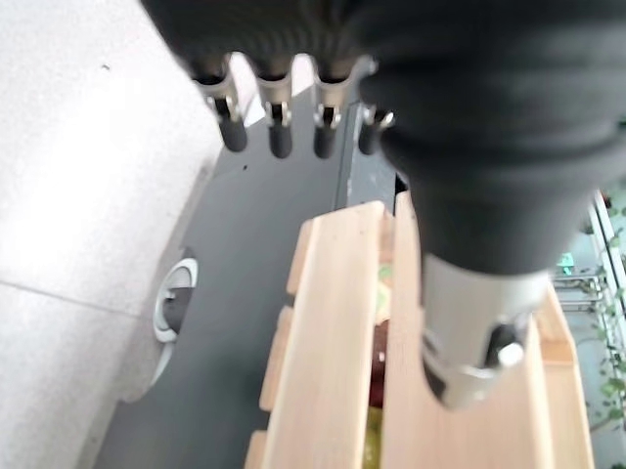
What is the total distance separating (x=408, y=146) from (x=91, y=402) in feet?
1.894

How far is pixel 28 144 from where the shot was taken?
45.4 centimetres

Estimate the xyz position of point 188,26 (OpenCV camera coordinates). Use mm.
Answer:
(-30, -51, 69)

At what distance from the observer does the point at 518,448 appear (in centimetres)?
10.1

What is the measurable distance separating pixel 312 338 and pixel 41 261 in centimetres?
48.2

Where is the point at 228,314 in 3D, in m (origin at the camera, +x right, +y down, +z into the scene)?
(-0.104, 0.072, 0.347)

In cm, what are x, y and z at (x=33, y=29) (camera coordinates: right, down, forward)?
(-46.8, -36.4, 48.6)

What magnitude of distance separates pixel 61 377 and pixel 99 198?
283 millimetres

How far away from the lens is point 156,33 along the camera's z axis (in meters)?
0.677

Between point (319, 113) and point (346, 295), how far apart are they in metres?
0.095

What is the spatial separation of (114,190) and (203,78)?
21.44 inches

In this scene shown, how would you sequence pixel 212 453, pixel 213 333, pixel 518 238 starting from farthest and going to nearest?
pixel 213 333 > pixel 212 453 > pixel 518 238

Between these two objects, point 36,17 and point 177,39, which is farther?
point 36,17

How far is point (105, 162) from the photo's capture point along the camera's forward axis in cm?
53.7

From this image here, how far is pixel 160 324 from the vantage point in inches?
18.78

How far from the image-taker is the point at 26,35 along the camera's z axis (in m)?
0.476

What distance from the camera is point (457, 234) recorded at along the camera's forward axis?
6.0cm

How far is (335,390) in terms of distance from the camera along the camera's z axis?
145 millimetres

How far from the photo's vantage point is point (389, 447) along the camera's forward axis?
124 mm

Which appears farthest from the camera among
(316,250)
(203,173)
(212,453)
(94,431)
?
(203,173)

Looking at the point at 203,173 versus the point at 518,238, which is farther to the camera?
the point at 203,173

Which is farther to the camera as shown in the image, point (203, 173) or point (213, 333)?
point (203, 173)

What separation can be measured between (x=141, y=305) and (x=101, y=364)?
0.106 metres
